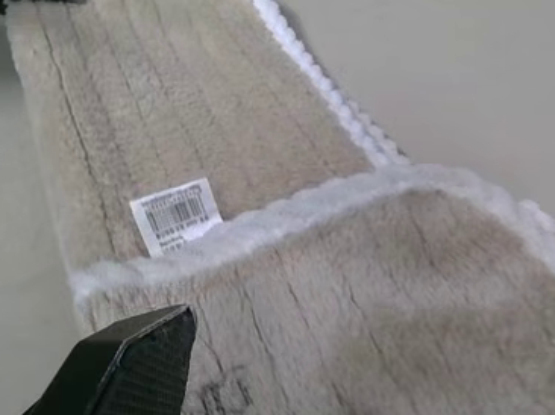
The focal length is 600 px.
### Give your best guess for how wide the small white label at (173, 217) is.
Just about 23 mm.

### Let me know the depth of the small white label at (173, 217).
175 mm.

